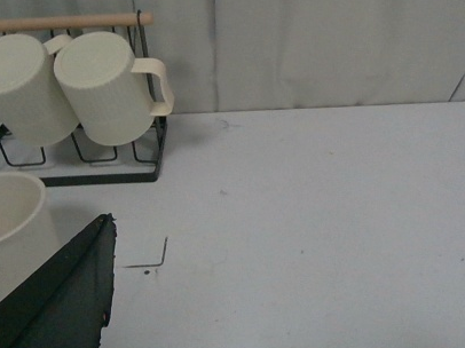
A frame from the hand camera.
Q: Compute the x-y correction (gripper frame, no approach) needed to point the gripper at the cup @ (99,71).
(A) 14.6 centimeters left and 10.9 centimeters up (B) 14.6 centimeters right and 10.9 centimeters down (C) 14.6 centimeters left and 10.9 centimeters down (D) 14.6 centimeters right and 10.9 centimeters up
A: (C) 14.6 centimeters left and 10.9 centimeters down
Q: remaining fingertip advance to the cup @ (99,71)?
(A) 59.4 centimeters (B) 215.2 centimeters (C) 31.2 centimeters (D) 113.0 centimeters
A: (C) 31.2 centimeters
